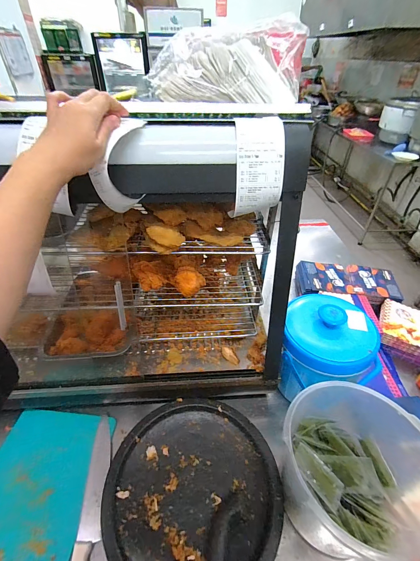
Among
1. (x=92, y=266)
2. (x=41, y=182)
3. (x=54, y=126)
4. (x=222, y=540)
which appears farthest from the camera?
(x=92, y=266)

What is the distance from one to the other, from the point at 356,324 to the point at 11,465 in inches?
31.81

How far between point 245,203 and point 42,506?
0.727 m

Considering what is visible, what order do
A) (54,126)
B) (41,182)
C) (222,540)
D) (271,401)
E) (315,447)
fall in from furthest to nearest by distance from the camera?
1. (271,401)
2. (315,447)
3. (222,540)
4. (54,126)
5. (41,182)

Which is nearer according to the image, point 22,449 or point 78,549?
point 78,549

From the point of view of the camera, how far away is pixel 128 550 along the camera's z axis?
1.569 ft

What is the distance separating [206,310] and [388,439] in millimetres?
546

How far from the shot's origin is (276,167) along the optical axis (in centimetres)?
45.0

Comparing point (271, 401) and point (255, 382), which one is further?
point (271, 401)

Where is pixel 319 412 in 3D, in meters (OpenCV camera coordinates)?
(0.243, 0.292, 0.599)

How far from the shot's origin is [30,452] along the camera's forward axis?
23.71 inches

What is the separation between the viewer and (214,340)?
754 mm

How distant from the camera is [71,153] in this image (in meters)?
0.331

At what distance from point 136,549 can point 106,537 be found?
0.060 metres

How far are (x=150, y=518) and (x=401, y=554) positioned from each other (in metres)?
0.430

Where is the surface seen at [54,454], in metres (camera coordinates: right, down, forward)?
(-0.359, 0.400, 0.622)

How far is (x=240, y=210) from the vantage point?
0.483 m

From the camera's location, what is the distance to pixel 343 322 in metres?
0.610

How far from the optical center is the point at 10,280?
0.276 metres

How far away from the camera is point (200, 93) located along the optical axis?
504 millimetres

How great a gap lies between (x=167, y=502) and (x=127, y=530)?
83mm

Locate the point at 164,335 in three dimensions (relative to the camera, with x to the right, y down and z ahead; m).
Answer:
(-0.128, 0.153, 0.756)

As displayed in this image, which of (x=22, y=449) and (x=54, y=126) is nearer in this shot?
(x=54, y=126)
